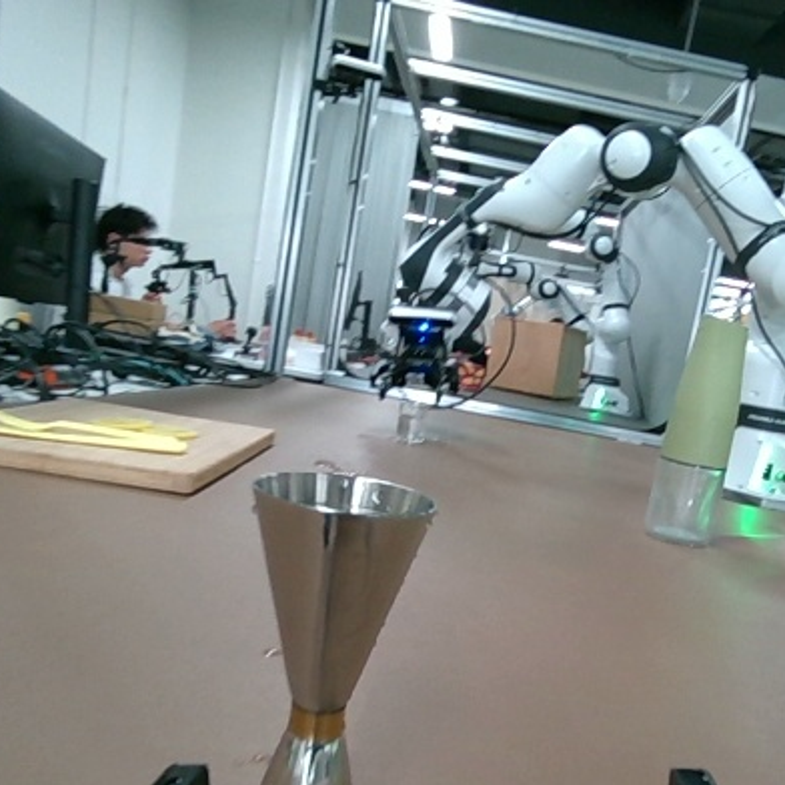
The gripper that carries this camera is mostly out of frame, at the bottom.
the metal jigger left-right offset from the fingertips - left by 1 inch
Up/down (gripper camera) from the tool axis to the metal jigger - up
